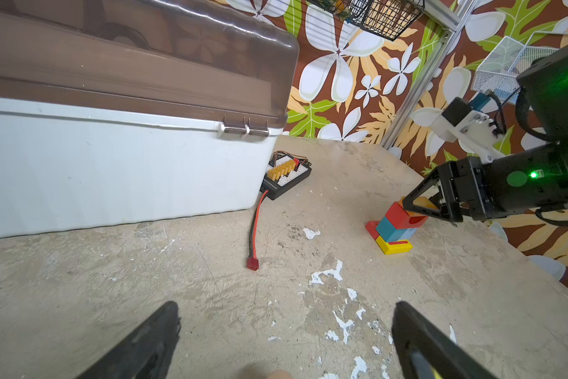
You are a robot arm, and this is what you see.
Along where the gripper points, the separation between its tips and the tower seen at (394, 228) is 8.7 inches.
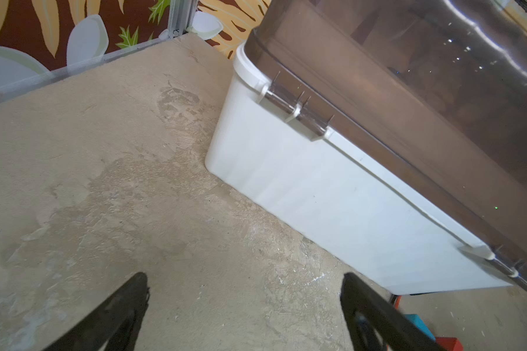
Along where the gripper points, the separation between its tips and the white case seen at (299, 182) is 4.1 inches.
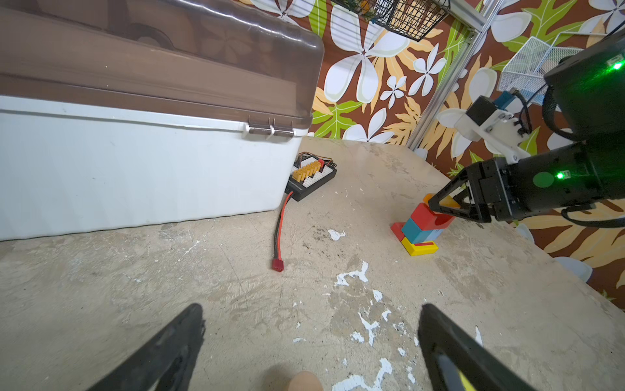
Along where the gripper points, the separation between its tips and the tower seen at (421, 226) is 8.7 inches.
